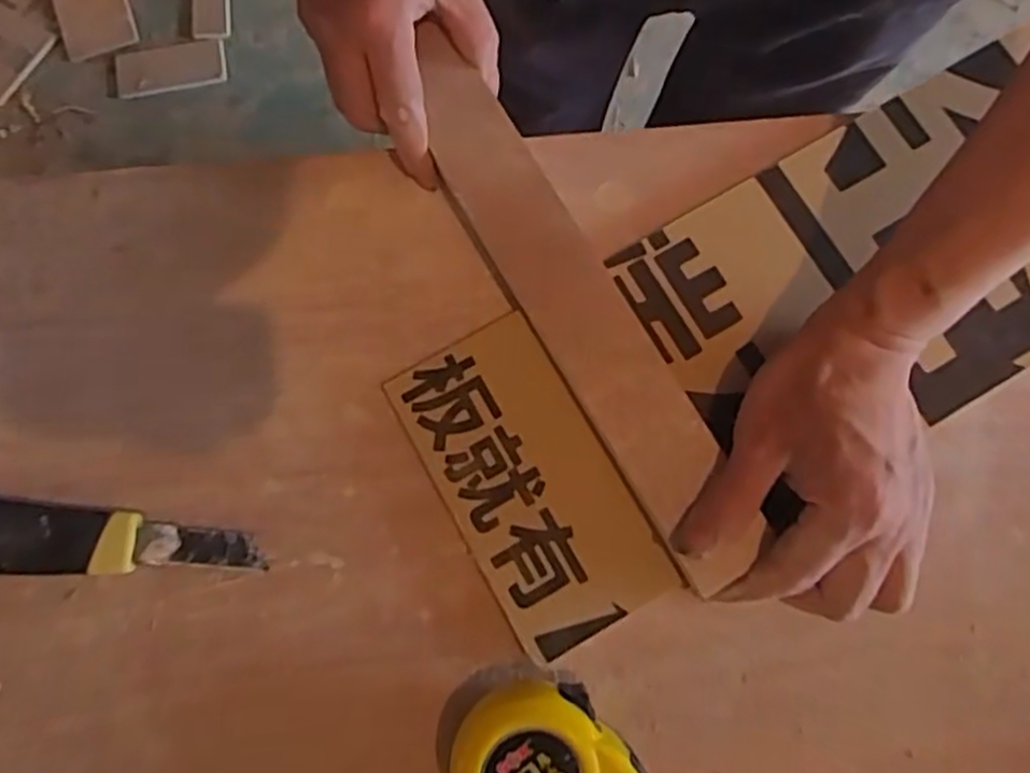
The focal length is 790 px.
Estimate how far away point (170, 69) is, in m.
1.288
